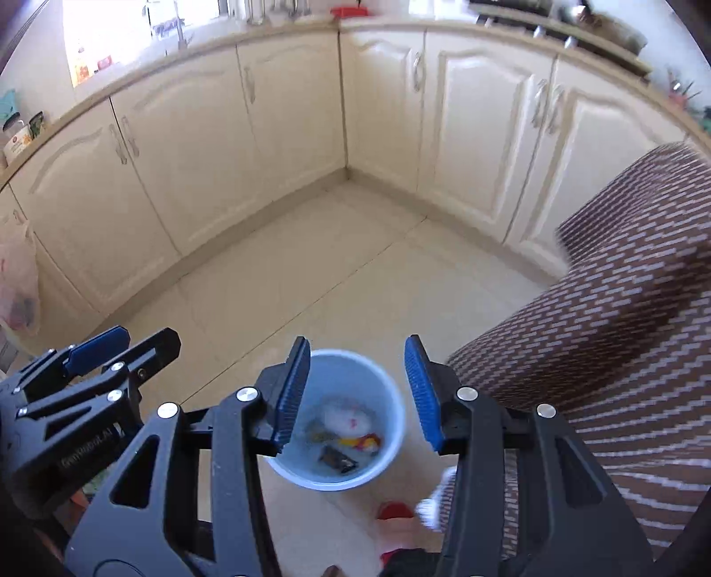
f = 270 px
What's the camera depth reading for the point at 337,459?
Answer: 519 mm
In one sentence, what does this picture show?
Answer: A black gripper with blue pads is held over a light blue bin with some items in it, on the tiled floor of a kitchen with cream cabinets.
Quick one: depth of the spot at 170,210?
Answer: 754 mm
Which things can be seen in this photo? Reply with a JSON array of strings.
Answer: ["black gripper with blue pads", "light blue round bin", "items inside the bin", "cream cabinets", "countertop", "tiled floor", "brown patterned fabric", "hanging plastic bag"]
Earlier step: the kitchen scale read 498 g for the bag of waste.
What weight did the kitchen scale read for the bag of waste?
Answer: The kitchen scale read 498 g.
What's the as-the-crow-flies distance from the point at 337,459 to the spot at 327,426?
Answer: 84 mm
